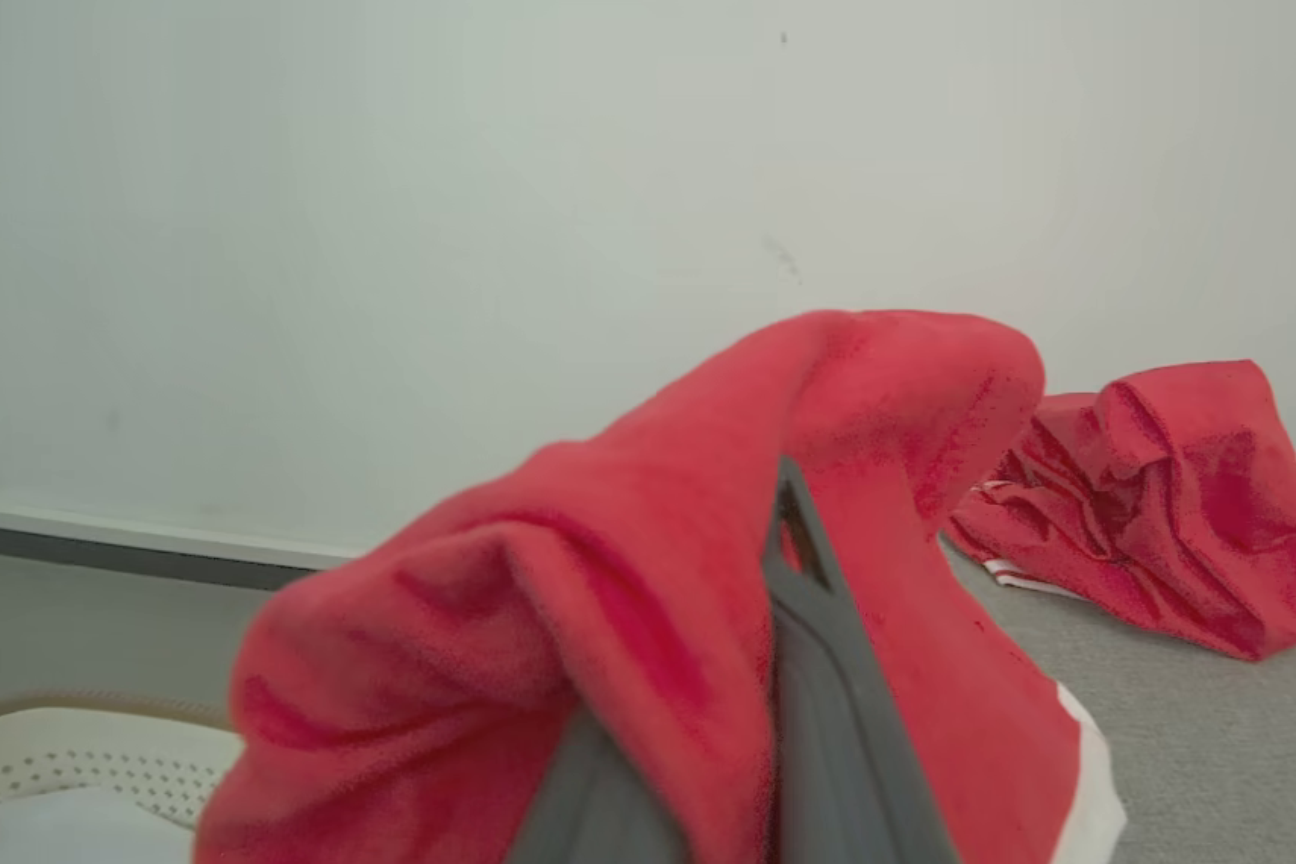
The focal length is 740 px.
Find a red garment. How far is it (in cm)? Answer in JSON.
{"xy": [1148, 504], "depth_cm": 32.6}
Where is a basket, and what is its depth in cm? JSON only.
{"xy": [150, 751], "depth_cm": 50.5}
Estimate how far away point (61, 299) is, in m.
0.65
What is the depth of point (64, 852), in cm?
47.9
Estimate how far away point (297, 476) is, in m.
0.73
